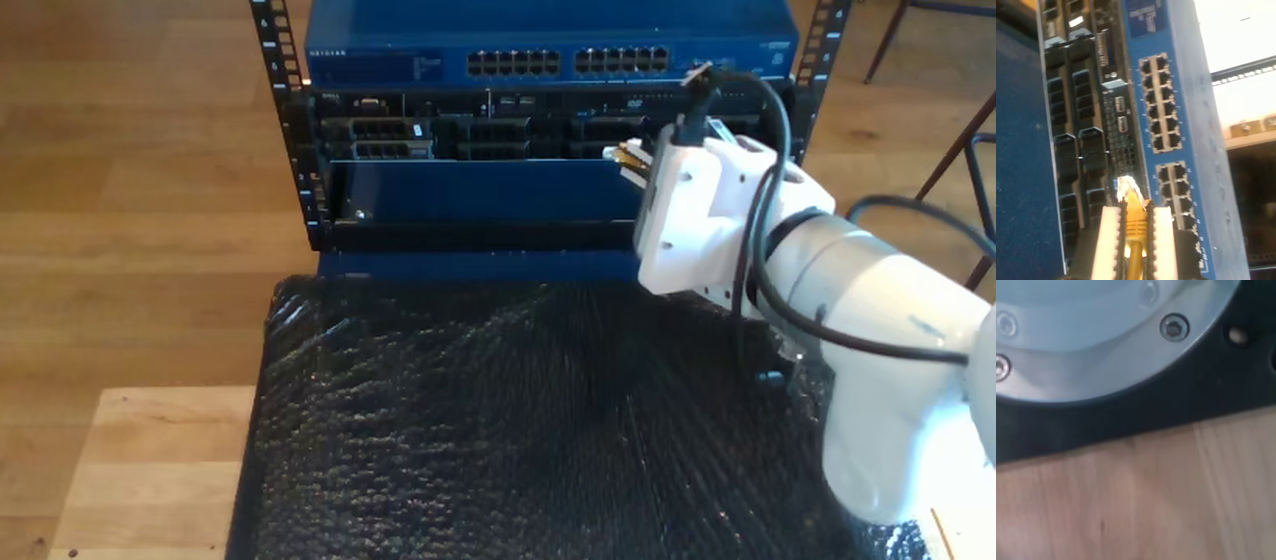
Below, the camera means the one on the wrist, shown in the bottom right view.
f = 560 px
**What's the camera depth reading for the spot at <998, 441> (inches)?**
roughly 6.6 inches

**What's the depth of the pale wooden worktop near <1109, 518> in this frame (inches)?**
roughly 6.7 inches

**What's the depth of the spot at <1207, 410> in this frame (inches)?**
roughly 6.7 inches

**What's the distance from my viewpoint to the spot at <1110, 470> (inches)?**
roughly 6.8 inches

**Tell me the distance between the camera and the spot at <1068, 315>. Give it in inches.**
roughly 4.5 inches

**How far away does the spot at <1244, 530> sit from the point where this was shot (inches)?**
roughly 6.8 inches

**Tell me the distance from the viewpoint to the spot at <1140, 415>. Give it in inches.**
roughly 6.6 inches

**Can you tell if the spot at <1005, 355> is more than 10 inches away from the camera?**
nope

